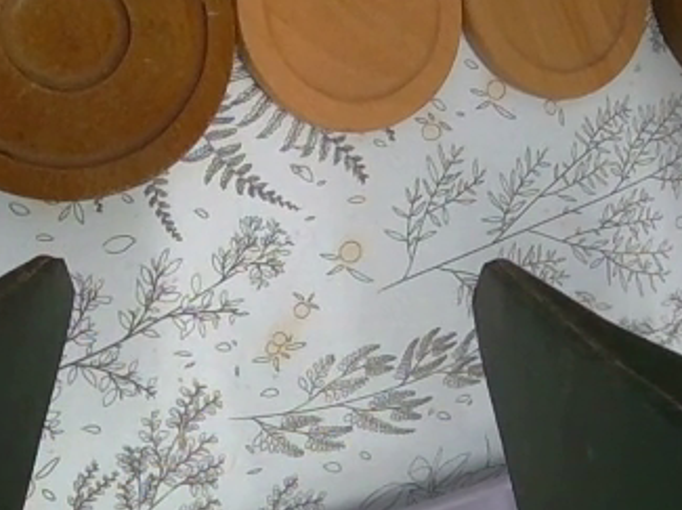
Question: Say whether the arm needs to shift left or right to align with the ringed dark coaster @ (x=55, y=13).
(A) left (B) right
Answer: A

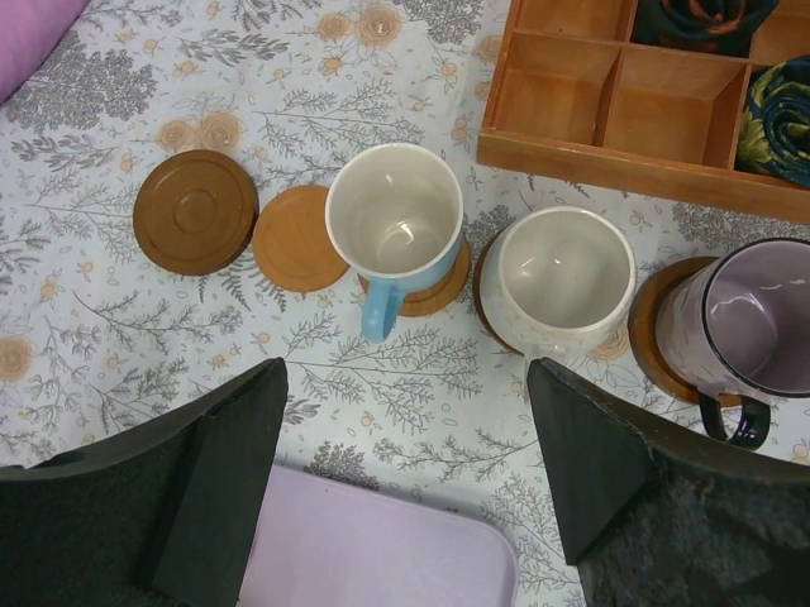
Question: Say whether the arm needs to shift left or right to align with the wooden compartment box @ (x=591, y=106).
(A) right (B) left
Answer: A

